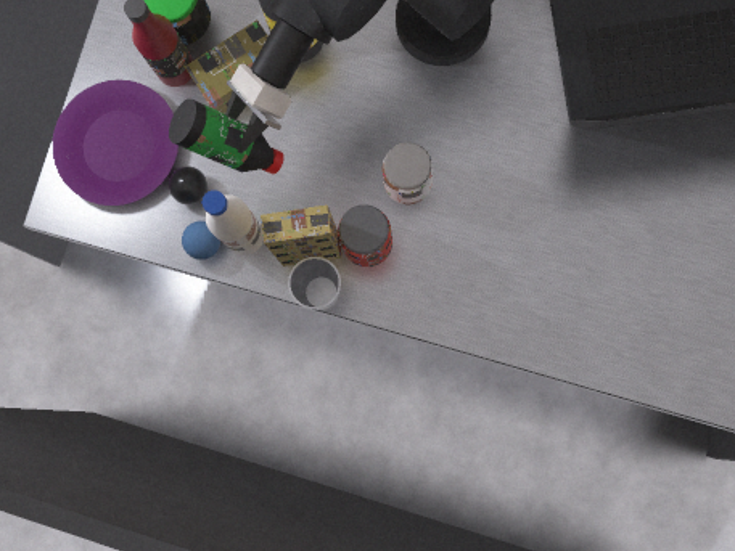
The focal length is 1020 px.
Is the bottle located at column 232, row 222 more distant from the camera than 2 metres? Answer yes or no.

no

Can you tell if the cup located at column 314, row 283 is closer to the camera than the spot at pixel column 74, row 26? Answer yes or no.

yes

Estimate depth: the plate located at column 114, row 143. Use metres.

It's 1.53 metres away.

